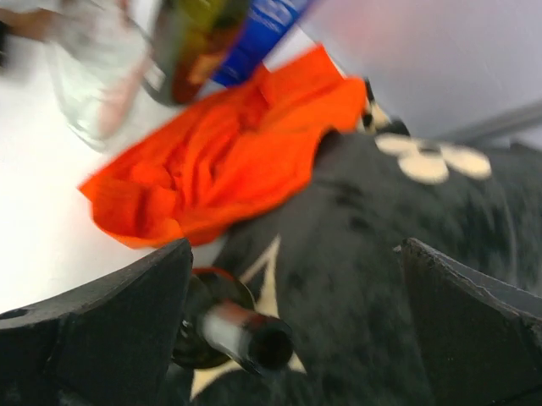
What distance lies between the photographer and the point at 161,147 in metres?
0.445

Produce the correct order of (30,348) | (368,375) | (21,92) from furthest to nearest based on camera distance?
1. (21,92)
2. (368,375)
3. (30,348)

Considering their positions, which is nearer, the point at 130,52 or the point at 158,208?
the point at 130,52

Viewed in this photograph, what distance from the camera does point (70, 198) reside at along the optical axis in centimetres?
41.0

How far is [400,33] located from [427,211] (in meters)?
0.335

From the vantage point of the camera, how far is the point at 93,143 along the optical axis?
0.424 m

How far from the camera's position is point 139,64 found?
278mm

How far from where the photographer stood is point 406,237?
0.985ft

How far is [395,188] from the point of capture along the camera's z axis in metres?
0.335

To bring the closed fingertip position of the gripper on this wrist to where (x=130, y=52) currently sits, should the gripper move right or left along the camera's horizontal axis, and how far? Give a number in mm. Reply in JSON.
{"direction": "left", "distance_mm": 108}

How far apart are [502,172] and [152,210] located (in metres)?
0.364

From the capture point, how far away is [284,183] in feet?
1.301

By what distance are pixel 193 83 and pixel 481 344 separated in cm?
38.2

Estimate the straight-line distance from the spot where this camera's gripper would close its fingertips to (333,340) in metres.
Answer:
0.164

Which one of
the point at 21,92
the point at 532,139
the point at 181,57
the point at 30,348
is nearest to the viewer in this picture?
the point at 30,348

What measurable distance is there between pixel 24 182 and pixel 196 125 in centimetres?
18.8

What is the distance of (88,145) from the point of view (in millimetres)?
424

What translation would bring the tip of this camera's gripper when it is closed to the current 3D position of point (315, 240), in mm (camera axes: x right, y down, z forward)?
(31, 17, 184)

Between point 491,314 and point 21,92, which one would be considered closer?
point 491,314

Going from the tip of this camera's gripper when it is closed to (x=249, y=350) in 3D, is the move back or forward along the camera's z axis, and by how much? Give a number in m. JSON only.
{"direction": "forward", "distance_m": 0.027}

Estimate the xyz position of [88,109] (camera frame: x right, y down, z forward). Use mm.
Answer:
(-156, -80, 326)

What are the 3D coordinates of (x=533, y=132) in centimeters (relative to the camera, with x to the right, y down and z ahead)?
(38.1, -10.3, 50.1)

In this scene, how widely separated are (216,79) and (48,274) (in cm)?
29.5

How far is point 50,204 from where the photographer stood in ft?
1.316

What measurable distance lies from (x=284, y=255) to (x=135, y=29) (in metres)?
0.217

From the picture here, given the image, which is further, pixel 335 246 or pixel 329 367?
pixel 335 246

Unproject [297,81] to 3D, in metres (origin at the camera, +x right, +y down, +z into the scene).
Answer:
(0.042, -0.184, 0.553)
